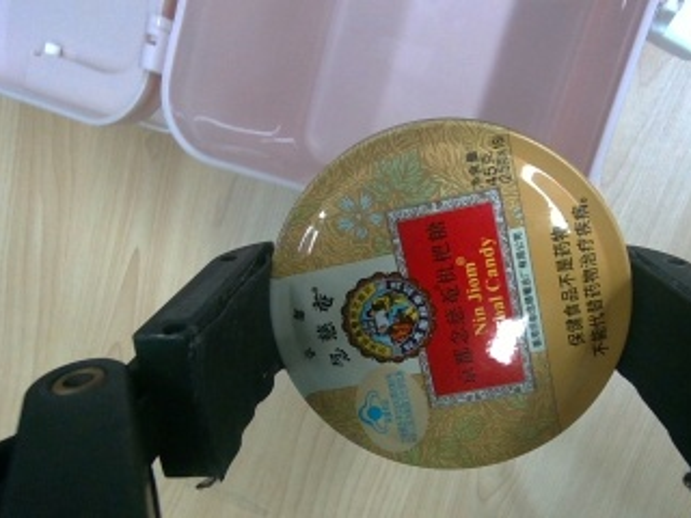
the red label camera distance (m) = 0.086
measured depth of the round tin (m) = 0.087
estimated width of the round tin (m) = 0.068
